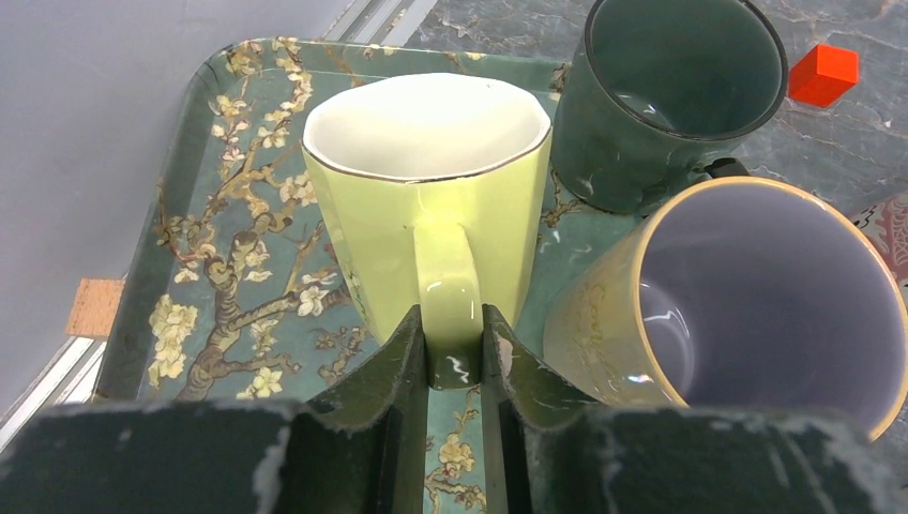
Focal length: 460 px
In the pointing direction, the distance still to close between the jaws and the cream mug located at (426,144) is 6.2 cm.
In the pointing direction, the distance still to close between the jaws and the flowered tray located at (238,327) is 4.6 cm.
In the pointing direction, the distance still to close between the jaws and the dark green mug located at (676,82) is 15.8 cm.
